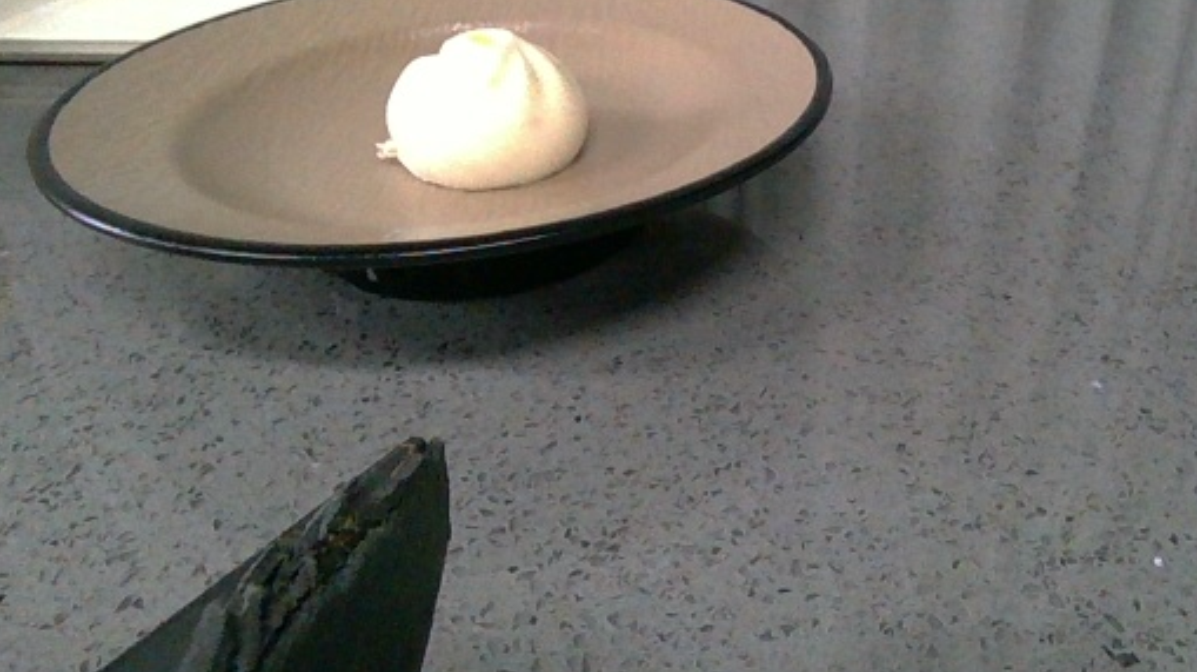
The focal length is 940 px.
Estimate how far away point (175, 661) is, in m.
0.066
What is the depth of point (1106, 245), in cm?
29.3
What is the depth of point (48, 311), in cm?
25.5
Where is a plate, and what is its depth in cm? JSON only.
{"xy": [222, 142], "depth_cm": 28.3}
